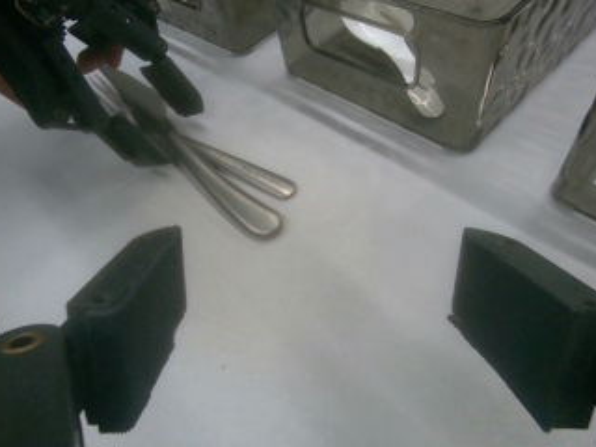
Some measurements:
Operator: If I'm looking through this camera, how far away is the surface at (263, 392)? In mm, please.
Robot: 170 mm
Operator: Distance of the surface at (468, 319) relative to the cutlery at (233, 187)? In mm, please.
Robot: 170 mm
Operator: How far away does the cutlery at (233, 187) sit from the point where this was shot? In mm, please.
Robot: 240 mm
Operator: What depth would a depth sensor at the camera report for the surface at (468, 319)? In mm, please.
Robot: 97 mm
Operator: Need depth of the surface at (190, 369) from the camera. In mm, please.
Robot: 180 mm
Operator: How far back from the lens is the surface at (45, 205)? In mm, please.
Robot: 259 mm
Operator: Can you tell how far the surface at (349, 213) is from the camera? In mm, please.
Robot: 217 mm
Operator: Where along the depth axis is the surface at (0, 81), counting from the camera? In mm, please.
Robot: 211 mm
